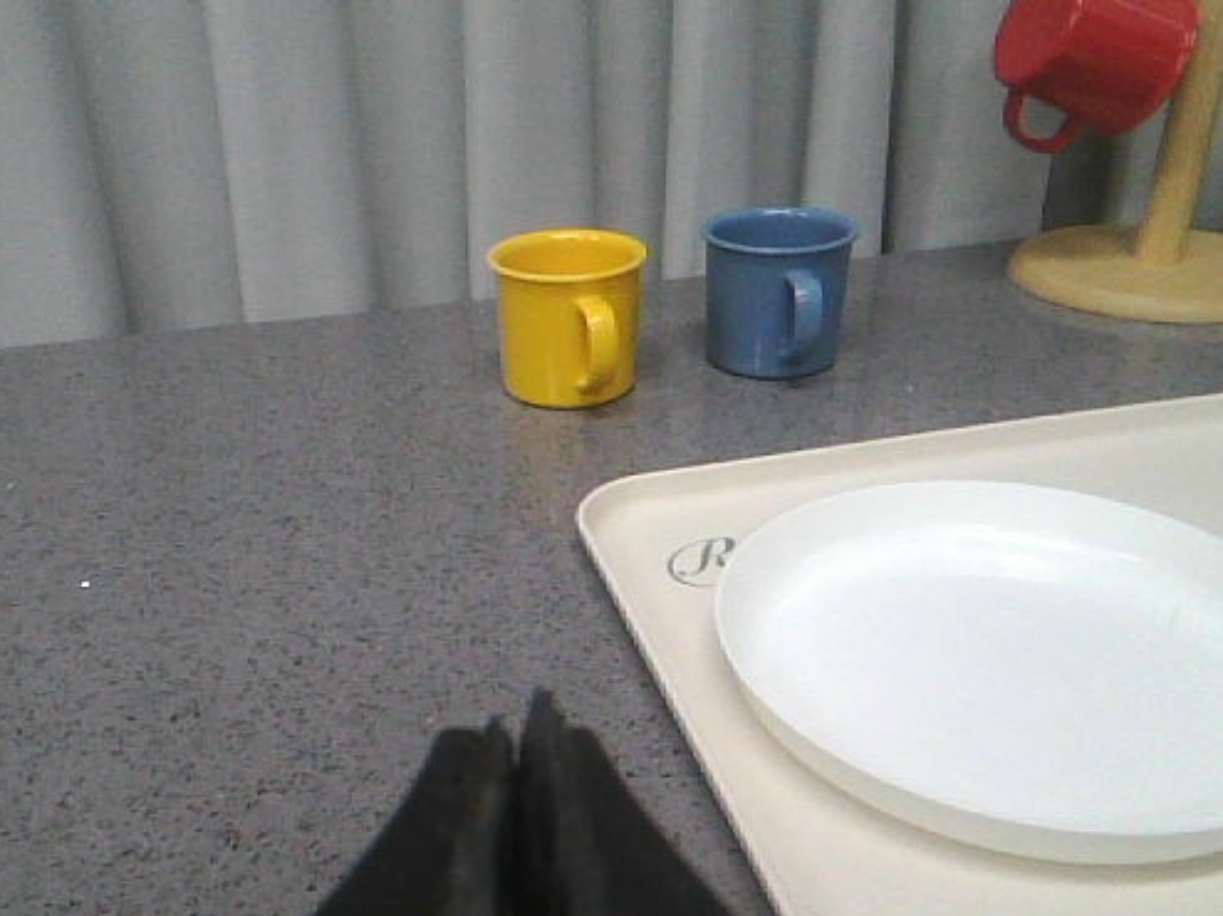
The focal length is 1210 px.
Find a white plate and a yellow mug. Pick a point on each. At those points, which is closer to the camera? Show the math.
White plate: pixel (1033, 669), depth ≈ 38.6 cm
Yellow mug: pixel (565, 278), depth ≈ 55.1 cm
Compare the depths: 38.6 < 55.1
Closer: white plate
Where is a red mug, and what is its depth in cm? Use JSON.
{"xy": [1105, 60], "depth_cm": 61.9}
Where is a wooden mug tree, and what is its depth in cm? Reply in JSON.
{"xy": [1159, 271], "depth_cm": 70.1}
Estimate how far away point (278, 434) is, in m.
0.577
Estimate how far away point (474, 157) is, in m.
0.707
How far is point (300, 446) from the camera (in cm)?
56.2
